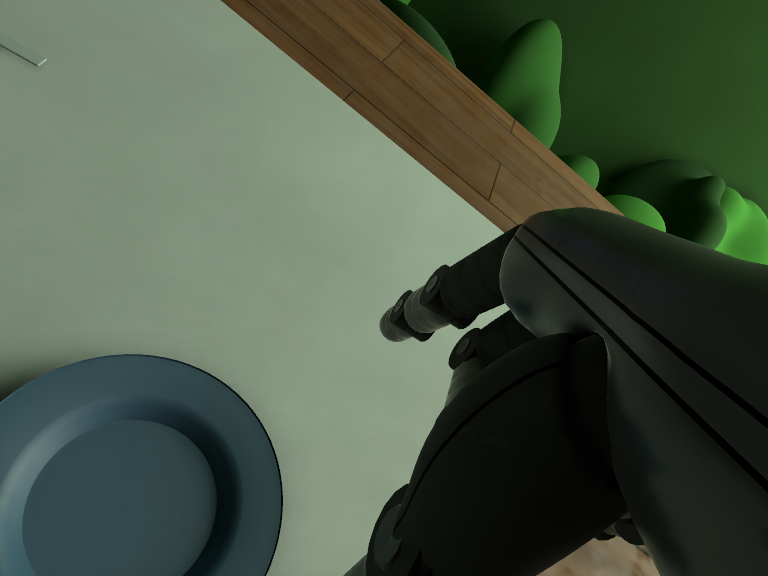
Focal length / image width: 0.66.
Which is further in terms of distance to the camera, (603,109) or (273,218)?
(603,109)

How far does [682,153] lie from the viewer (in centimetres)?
171.2

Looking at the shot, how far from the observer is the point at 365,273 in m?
0.460

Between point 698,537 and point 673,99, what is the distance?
1.903 m

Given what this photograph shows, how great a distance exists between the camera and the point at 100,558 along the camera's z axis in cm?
24.9

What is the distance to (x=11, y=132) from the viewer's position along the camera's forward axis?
1.129 feet

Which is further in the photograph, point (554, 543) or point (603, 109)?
point (603, 109)

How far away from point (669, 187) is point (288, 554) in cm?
178.6

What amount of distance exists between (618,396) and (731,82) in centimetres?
190.1

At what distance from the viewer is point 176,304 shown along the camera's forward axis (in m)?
0.345

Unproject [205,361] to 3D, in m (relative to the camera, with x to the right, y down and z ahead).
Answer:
(-0.117, 0.048, 0.335)

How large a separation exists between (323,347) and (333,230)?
0.402ft

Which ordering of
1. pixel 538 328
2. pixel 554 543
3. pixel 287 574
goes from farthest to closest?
pixel 287 574, pixel 538 328, pixel 554 543

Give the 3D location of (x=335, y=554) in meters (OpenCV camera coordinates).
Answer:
(-0.030, 0.165, 0.317)

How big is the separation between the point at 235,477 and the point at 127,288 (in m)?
0.141

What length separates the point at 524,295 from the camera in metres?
0.104

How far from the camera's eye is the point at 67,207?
1.110ft

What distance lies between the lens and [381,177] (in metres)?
0.550

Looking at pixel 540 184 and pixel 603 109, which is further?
pixel 603 109

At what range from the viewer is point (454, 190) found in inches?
25.31

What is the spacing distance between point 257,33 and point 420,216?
0.270 m

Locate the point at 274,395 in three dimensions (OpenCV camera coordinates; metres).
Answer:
(-0.075, 0.073, 0.350)

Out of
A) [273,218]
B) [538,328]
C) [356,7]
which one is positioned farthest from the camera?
[356,7]
